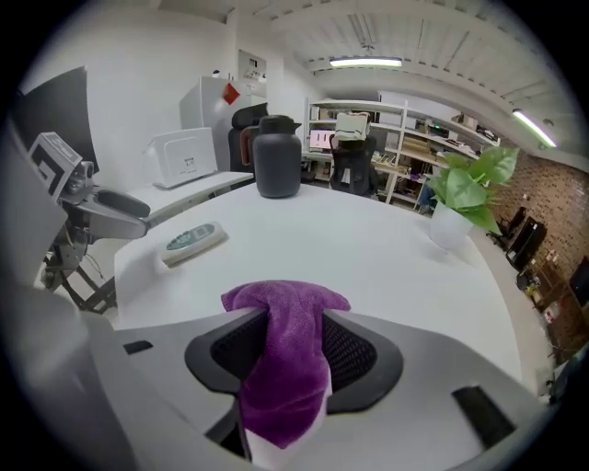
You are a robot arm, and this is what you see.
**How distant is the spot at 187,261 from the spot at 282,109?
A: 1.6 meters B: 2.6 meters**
B

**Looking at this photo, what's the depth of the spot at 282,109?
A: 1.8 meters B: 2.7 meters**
A

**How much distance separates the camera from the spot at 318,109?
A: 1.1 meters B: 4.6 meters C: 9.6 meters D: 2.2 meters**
D

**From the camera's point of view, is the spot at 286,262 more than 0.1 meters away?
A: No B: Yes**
B

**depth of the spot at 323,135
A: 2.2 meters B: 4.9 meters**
A

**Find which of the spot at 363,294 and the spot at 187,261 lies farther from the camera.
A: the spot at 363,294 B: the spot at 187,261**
B

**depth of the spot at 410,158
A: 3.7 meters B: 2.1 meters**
B

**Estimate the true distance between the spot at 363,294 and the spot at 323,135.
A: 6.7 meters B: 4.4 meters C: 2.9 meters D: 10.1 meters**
C

